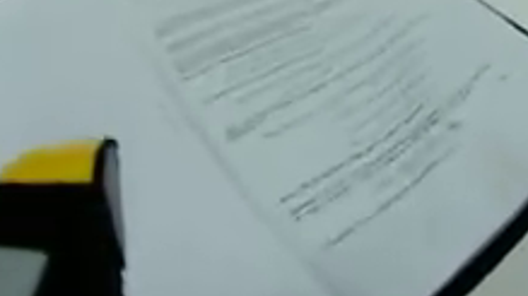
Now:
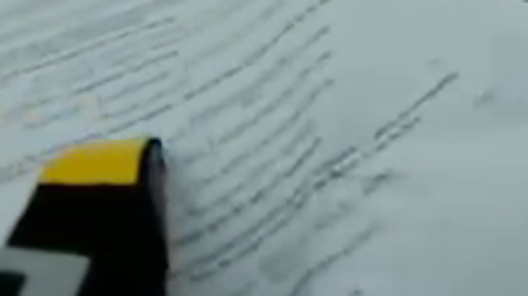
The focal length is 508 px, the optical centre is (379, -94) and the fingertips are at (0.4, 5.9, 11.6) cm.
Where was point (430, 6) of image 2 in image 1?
[471, 42]
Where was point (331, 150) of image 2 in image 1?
[403, 152]
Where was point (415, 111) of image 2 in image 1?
[458, 125]
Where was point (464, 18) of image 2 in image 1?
[491, 53]
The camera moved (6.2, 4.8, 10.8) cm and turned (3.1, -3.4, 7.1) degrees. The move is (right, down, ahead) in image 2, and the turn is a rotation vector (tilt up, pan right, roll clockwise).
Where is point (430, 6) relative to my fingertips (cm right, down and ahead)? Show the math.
Match in image 1: (471, 42)
Lens distortion: small
Corrected for the turn = (471, 42) rotated by (-3.1, 3.4, -7.1) degrees = (523, 59)
Disparity in x = 523 - 430 = 93 px
Pixels from centre = 523 - 379 = 144 px
Depth = (focal length · move right - pixels from centre · move ahead) / disparity = (508 · 6.2 - 144 · 10.8) / 93 = (3149.6 - 1555.2) / 93 = 1594.4 / 93 = 17.1 cm
Right of the camera = (x - centre x) · depth / focal length = (430 - 379) · 17.1 / 508 = 1.7 cm
Down from the camera = (y - centre y) · depth / focal length = (6 - (-94)) · 17.1 / 508 = 3.4 cm
Offset = (right, down, depth) - fingertips = (1.7, 3.4, 17.1) - (0.4, 5.9, 11.6) = (1.3, -2.5, 5.5) cm
Would closing now pinch that exact spot? no
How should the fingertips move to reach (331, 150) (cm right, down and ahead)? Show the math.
Match in image 1: (403, 152)
Lens distortion: too large to triangulate
Estimated depth ≈ 11.7 cm
Right of the camera ≈ -1.2 cm
Down from the camera ≈ 6.1 cm
Offset = (right, down, depth) - fingertips = (-1.2, 6.1, 11.7) - (0.4, 5.9, 11.6) = (-1.6, 0.2, 0.1) cm
Would closing now pinch that exact spot? yes
